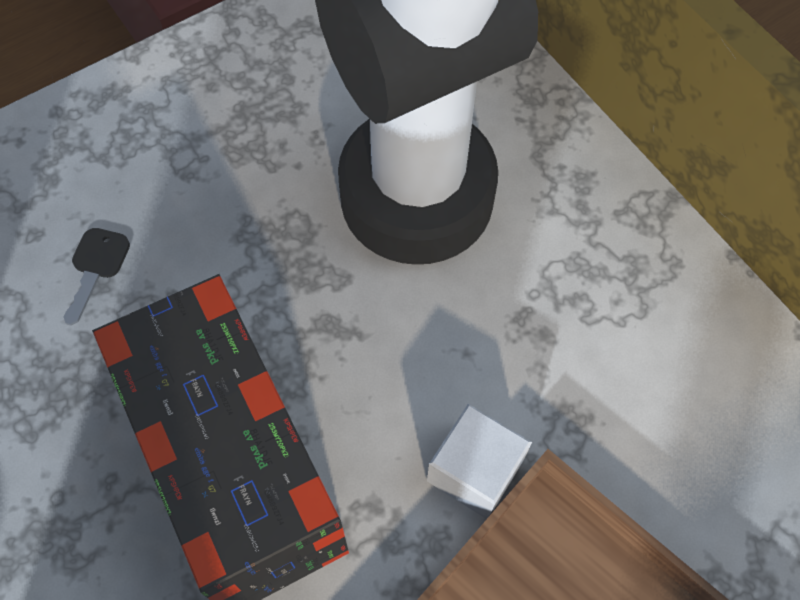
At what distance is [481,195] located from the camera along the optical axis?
19.01 inches

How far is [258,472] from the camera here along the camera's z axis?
1.236 ft

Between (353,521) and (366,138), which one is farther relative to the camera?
(366,138)

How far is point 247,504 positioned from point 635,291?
0.803ft

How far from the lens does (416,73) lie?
36.4 centimetres

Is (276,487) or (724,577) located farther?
(724,577)

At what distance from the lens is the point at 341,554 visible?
430 millimetres

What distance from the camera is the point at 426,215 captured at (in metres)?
0.477

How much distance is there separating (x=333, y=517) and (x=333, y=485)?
0.083 m

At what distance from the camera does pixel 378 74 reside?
1.187 ft

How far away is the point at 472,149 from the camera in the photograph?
1.625 ft

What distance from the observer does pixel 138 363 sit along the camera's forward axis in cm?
39.7

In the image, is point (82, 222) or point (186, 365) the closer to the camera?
point (186, 365)

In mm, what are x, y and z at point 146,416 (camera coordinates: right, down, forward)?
(-107, 49, 387)

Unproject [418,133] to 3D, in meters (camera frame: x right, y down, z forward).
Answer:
(0.009, -0.077, 0.422)

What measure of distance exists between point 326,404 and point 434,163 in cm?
13.4

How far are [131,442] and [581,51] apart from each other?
33.4 centimetres

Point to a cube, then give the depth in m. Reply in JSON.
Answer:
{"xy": [477, 461], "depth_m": 0.421}
